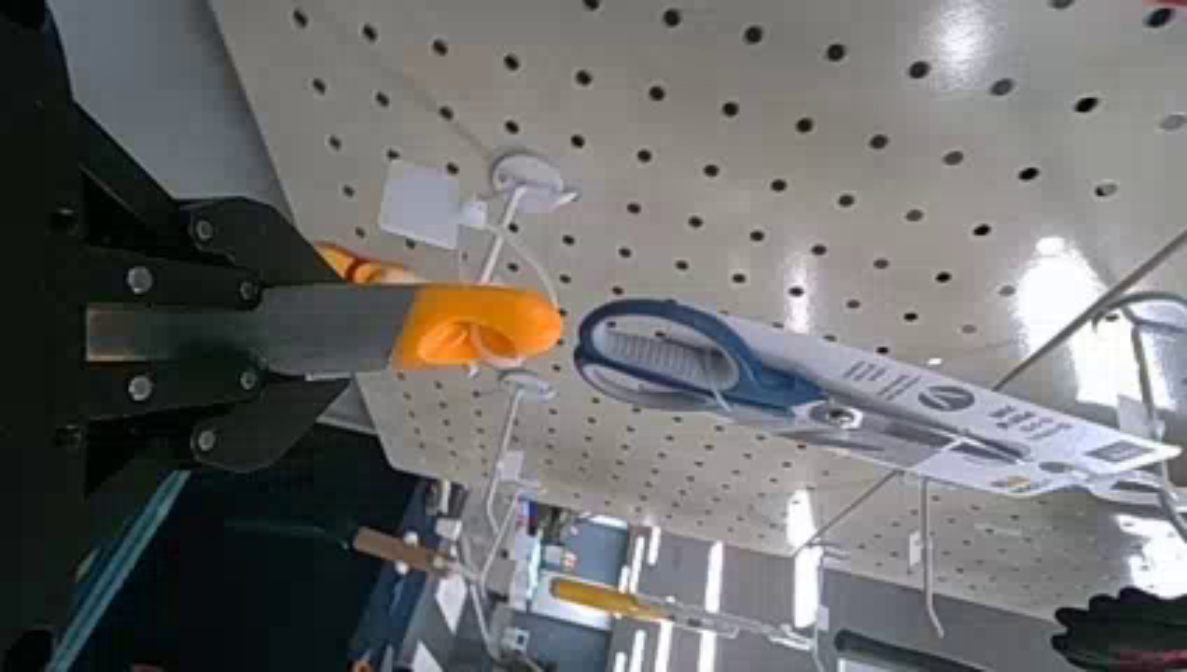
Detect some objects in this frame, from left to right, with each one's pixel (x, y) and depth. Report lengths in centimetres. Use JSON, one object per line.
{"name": "white price tag", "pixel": [510, 466], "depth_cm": 54.0}
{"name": "metal pegboard hook", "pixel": [524, 385], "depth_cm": 41.9}
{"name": "metal pegboard hook", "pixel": [527, 183], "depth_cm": 27.8}
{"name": "metal pegboard hook", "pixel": [1096, 309], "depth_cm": 27.3}

